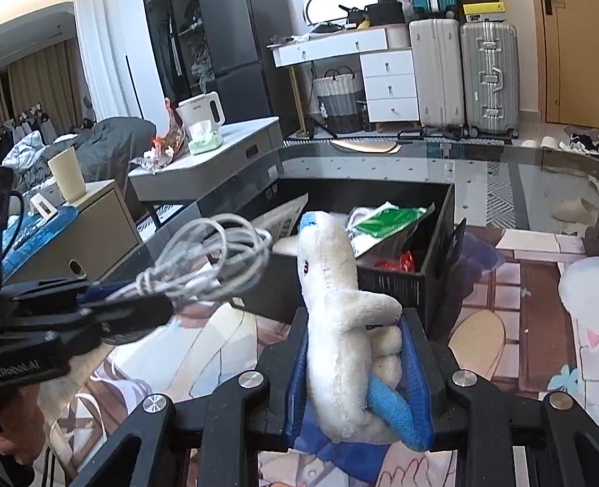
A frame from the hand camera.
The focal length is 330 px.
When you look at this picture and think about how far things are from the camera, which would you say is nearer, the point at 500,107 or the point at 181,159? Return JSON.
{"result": "point at 181,159"}

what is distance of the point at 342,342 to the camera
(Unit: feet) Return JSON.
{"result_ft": 0.3}

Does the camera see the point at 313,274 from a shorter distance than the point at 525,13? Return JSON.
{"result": true}

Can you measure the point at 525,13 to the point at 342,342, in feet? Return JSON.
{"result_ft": 8.4}

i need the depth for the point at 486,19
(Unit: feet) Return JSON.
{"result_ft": 4.4}

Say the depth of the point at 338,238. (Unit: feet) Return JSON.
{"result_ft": 0.4}

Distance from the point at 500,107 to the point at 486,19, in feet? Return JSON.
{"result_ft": 1.9}

